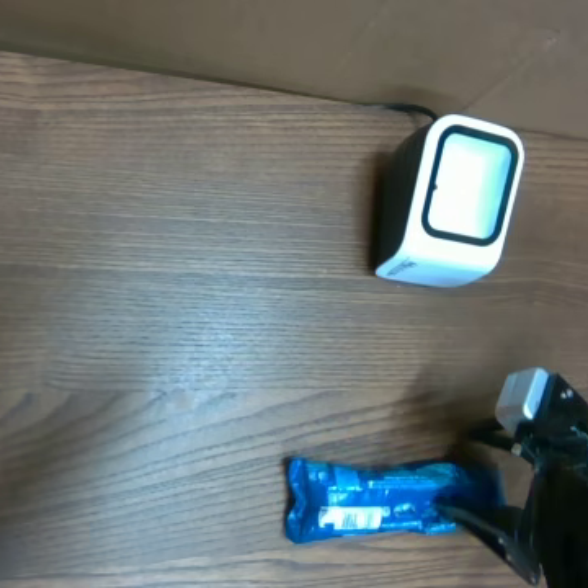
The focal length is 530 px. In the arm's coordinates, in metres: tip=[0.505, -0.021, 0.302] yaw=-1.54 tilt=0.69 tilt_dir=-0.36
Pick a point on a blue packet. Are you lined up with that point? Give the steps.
Blue packet: at (350, 500)
Going straight down, the gripper lands at: (121, 412)
Offset right in the picture ≈ 0.171 m
Offset up in the picture ≈ -0.064 m
Picture right, in the arm's axes = (cos(yaw), sin(yaw)) = (cos(-1.54), sin(-1.54)) = (0.031, -1.000)
Picture up, in the arm's axes = (-sin(yaw), cos(yaw)) = (1.000, 0.031)
Move = offset right * picture right + offset up * picture up = 0.171 * (0.031, -1.000) + (-0.064) * (1.000, 0.031) = (-0.059, -0.173) m
Goal = tip + move = (0.505, -0.021) + (-0.059, -0.173) = (0.446, -0.194) m
Length of the move = sqrt((-0.059)^2 + (-0.173)^2) = 0.183 m
Lined up (within 0.02 m)? 0.183 >= 0.02, so no
